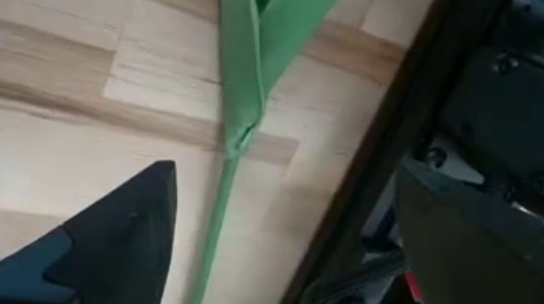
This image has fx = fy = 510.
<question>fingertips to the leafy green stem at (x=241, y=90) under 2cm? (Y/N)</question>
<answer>N.</answer>
